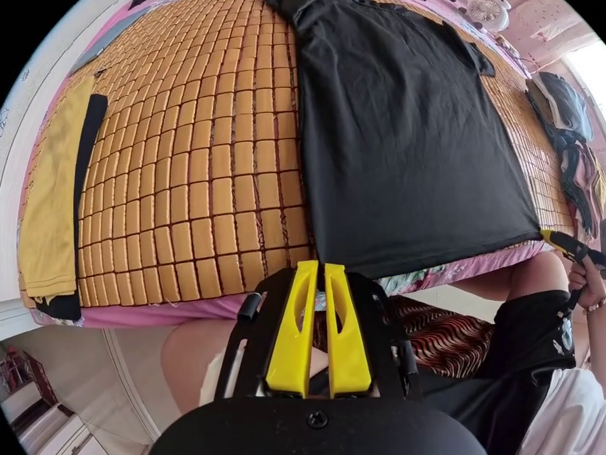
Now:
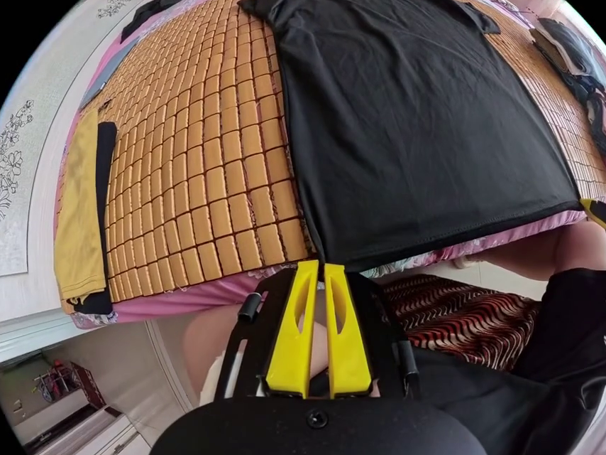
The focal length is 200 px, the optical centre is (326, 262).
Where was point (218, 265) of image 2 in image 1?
[219, 283]
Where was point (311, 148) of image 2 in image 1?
[326, 178]
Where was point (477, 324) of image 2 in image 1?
[440, 342]
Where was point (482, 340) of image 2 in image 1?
[446, 355]
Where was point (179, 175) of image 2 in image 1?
[179, 177]
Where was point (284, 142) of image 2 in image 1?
[299, 166]
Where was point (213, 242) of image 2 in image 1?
[215, 258]
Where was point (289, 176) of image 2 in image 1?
[302, 201]
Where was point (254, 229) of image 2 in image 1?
[262, 251]
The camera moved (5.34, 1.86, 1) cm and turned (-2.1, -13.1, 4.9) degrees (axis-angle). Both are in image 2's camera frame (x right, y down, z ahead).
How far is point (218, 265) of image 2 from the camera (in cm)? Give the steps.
Same point in image 1: (219, 283)
Lens distortion: too large to triangulate
Depth by eye ≈ 19.7 cm
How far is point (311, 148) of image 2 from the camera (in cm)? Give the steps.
Same point in image 1: (326, 178)
Lens distortion: too large to triangulate
Depth by eye ≈ 18.7 cm
